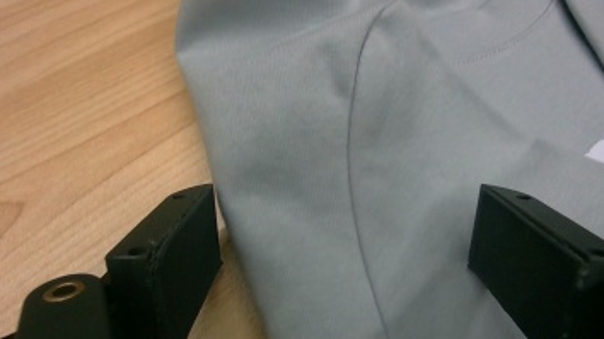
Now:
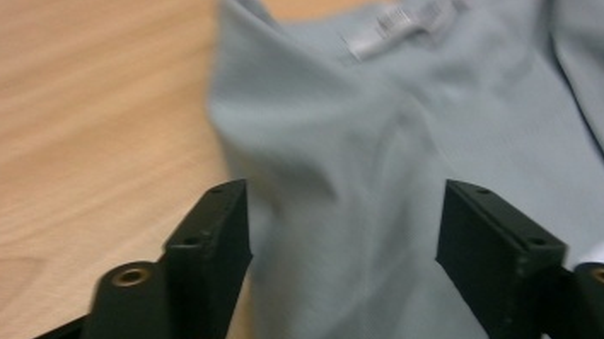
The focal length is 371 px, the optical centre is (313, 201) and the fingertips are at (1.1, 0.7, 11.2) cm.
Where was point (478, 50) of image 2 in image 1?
out of view
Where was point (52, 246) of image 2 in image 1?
[30, 188]
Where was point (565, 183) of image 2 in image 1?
[558, 87]
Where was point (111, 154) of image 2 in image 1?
[88, 94]
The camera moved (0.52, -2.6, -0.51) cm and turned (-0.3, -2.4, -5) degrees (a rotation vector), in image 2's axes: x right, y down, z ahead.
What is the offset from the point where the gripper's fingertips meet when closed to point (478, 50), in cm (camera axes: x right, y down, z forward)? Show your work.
Same point in image 1: out of view, so can't triangulate
Depth by eye ~ 15.3 cm
Right of the camera = (x - centre x) * depth / focal length = (478 - 313) * 15.3 / 371 = 6.8 cm
Down from the camera = (y - centre y) * depth / focal length = (50 - 201) * 15.3 / 371 = -6.2 cm
From the fingertips = (right, down, depth) - fingertips = (6.8, -6.2, 15.3) - (1.1, 0.7, 11.2) = (5.7, -6.9, 4.1) cm
Would closing now pinch that exact spot? no
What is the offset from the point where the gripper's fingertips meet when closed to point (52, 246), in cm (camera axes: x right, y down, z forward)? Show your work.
Same point in image 1: (30, 188)
Lens distortion: small
Corrected for the turn = (30, 188) rotated by (0.3, 2.4, 5) degrees = (56, 163)
Shift in y = 163 - 246 = -83 px
Pixels from centre = 163 - 201 = -38 px
Depth = (focal length * move down - pixels from centre * move ahead) / shift = (371 * (-2.6) - (-38) * (-0.51)) / (-83) = (-964.6 - 19.38) / (-83) = -983.98 / (-83) = 11.9 cm
Right of the camera = (x - centre x) * depth / focal length = (52 - 313) * 11.9 / 371 = -8.4 cm
Down from the camera = (y - centre y) * depth / focal length = (246 - 201) * 11.9 / 371 = 1.4 cm
From the fingertips = (right, down, depth) - fingertips = (-8.4, 1.4, 11.9) - (1.1, 0.7, 11.2) = (-9.5, 0.7, 0.7) cm
Would closing now pinch that exact spot? no
